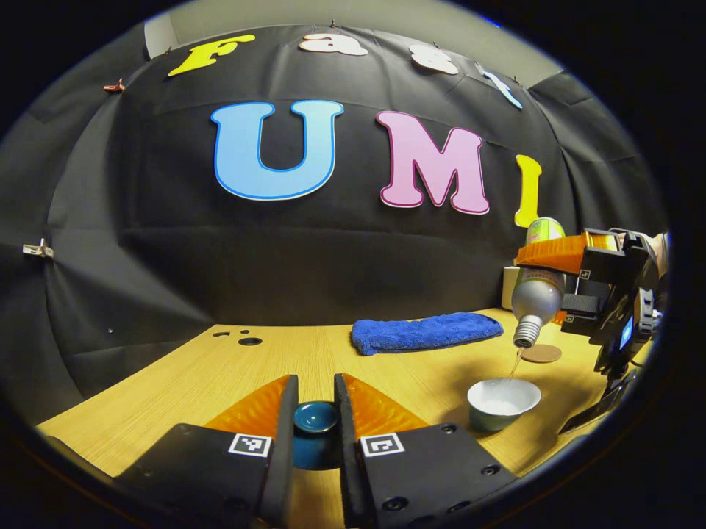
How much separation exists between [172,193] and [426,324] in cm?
73.2

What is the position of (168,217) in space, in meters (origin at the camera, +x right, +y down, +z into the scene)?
(-0.444, -0.137, 0.437)

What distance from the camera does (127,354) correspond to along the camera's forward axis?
342mm

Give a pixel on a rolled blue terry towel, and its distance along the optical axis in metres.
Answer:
[425, 330], 0.495 metres

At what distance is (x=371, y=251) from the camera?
1.921ft

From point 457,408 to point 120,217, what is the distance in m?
0.832

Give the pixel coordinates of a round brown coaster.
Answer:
(540,353)

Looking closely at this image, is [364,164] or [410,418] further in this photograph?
[364,164]

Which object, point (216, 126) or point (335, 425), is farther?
point (216, 126)

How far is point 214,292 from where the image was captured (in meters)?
0.518

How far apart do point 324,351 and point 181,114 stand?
777 millimetres

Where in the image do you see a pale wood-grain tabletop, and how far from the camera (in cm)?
(228, 368), 31.4 cm

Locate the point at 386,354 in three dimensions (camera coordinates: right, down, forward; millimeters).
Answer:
(71, 198, 429)

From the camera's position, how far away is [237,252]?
1.674 ft

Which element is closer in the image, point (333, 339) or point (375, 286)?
point (333, 339)

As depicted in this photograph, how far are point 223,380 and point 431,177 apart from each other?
679 millimetres

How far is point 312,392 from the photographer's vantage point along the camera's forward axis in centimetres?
27.3

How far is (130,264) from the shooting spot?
0.408m

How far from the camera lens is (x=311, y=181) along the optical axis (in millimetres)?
507

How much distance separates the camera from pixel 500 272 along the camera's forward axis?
2.287ft
